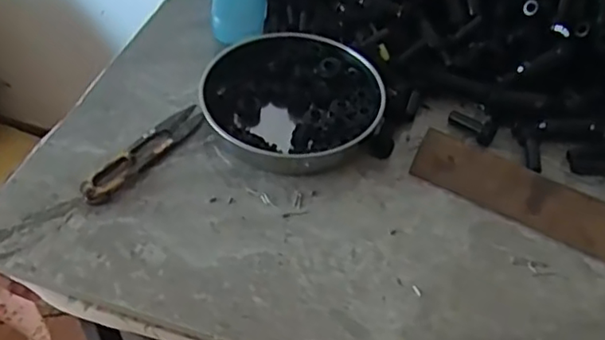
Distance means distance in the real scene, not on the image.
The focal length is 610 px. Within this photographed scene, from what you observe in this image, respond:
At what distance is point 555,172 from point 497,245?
10.2 centimetres

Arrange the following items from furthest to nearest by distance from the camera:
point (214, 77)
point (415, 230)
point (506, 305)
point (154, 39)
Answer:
point (154, 39), point (214, 77), point (415, 230), point (506, 305)

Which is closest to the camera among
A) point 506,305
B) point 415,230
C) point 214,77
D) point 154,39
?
point 506,305

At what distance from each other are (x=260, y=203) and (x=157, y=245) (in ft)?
0.25

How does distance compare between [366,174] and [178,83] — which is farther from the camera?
[178,83]

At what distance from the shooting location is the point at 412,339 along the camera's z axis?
37.0 cm

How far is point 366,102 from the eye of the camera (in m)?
0.50

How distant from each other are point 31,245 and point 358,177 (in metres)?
0.23

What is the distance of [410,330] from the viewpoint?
37.4 centimetres

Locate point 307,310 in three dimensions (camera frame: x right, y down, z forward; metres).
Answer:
(0.003, 0.087, 0.378)

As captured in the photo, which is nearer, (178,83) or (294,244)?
(294,244)

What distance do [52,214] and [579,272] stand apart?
363 mm

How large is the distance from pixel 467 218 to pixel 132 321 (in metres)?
0.24

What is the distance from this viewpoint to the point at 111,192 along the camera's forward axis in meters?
0.43

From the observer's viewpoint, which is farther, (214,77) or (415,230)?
(214,77)

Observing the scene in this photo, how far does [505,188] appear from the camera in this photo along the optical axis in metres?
0.44

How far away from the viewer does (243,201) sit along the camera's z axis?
43.6cm

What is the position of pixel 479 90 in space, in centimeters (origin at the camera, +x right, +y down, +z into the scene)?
(14.2, -6.4, 48.8)

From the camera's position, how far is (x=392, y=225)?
0.43 metres

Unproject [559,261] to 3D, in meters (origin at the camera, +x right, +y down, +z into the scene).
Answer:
(0.175, 0.063, 0.416)

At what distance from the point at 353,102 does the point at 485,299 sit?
0.19 metres

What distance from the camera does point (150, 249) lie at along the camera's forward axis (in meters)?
0.40

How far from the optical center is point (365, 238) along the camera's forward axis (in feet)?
1.37
